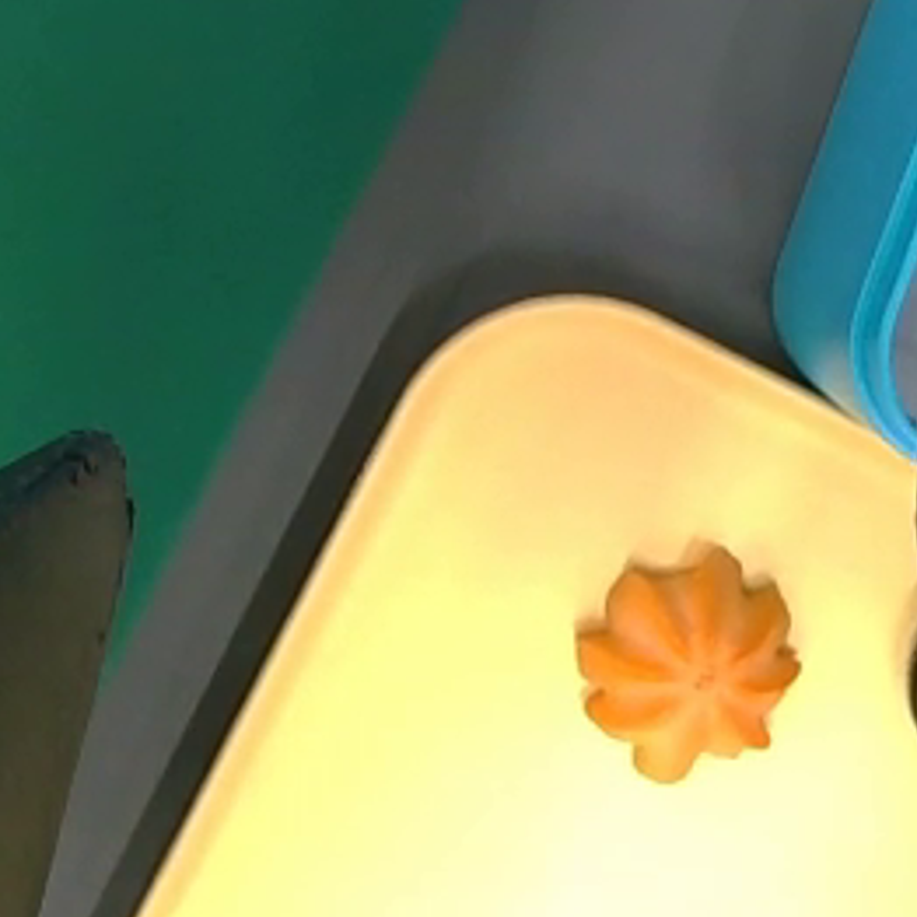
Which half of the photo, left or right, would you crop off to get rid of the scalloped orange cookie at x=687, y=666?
Right.
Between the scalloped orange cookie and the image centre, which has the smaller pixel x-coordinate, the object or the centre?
The centre.
